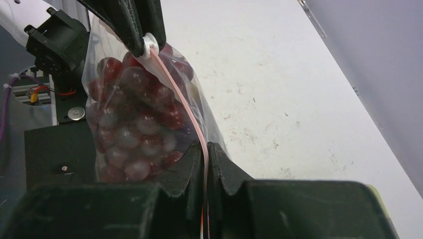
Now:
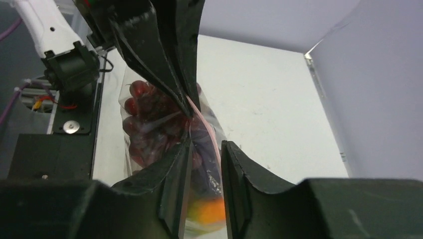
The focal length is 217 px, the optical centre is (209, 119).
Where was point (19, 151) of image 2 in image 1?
[30, 148]
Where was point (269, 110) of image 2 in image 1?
[273, 58]
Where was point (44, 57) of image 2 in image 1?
[27, 35]
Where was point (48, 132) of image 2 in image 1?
[54, 123]
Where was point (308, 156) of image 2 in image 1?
[322, 97]
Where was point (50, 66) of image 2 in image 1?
[38, 43]
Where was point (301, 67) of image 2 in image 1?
[296, 10]
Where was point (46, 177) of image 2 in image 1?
[65, 168]
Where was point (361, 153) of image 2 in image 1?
[374, 82]
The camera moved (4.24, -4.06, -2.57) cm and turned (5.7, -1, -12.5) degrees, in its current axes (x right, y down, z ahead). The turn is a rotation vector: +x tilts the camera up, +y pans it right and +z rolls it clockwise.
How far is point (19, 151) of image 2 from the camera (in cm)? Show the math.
In image 1: (30, 148)
Lens distortion: small
With the camera's turn undone = (30, 148) rotated by (-5.7, 1, 12.5) degrees = (30, 130)
Shift in y = 130 − 151 = -21 px
Pixels from centre = 130 − 119 = 11 px
Depth = (focal length × move down − pixels from centre × move ahead) / shift = (217 × (-4.06) − 11 × (-2.57)) / (-21) = (-881.02 − (-28.27)) / (-21) = -852.75 / (-21) = 40.6 cm
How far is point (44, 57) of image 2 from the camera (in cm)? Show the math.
In image 1: (27, 35)
Lens distortion: small
With the camera's turn undone = (27, 35) rotated by (-5.7, 1, 12.5) degrees = (59, 25)
Shift in y = 25 − 57 = -32 px
Pixels from centre = 25 − 119 = -94 px
Depth = (focal length × move down − pixels from centre × move ahead) / shift = (217 × (-4.06) − (-94) × (-2.57)) / (-32) = (-881.02 − 241.58) / (-32) = -1122.6 / (-32) = 35.1 cm
